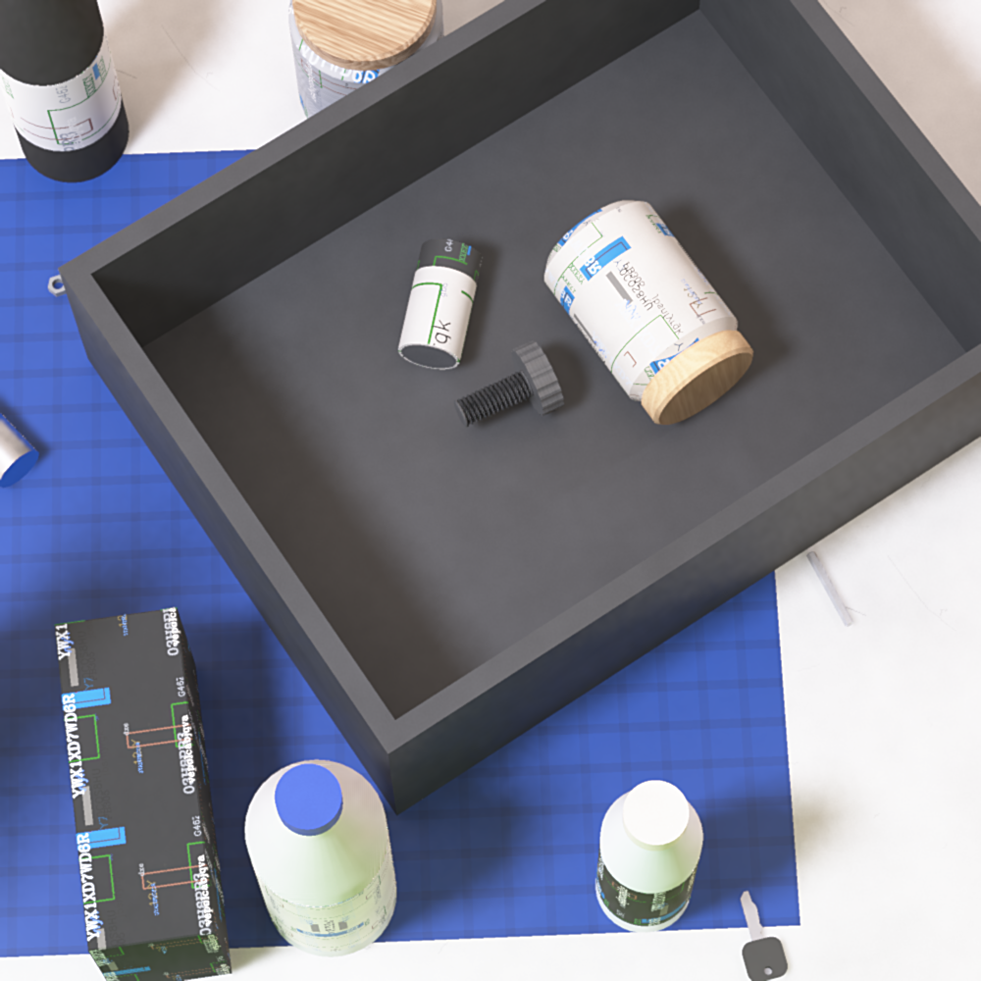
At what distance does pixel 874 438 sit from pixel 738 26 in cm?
28.8

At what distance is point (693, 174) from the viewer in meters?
1.739

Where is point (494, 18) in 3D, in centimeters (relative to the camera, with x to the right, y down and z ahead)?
(0.2, -24.1, 164.1)

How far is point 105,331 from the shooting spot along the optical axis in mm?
1584

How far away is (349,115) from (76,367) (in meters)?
0.211

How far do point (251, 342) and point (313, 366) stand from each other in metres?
0.036

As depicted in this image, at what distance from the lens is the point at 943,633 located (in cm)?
165.4

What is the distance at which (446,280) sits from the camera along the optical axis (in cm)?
168.4

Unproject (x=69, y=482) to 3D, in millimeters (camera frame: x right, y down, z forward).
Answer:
(-221, -4, 1685)

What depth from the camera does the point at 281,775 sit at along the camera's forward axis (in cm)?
148.1

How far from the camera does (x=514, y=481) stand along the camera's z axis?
1680mm

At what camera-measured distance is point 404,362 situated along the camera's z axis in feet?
5.589

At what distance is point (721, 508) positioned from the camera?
65.92 inches

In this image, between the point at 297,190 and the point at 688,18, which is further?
the point at 688,18

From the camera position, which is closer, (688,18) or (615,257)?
(615,257)

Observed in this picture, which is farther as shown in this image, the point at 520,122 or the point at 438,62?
the point at 520,122

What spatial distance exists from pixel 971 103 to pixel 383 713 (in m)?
0.506
